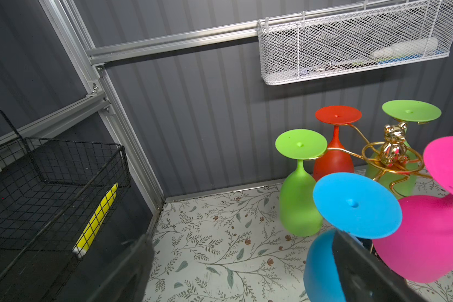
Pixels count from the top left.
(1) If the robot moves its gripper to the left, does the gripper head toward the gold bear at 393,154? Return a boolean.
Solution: False
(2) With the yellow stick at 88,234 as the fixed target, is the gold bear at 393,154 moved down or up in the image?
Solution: Down.
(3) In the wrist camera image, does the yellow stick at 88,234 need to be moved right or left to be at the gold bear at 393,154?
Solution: Right.
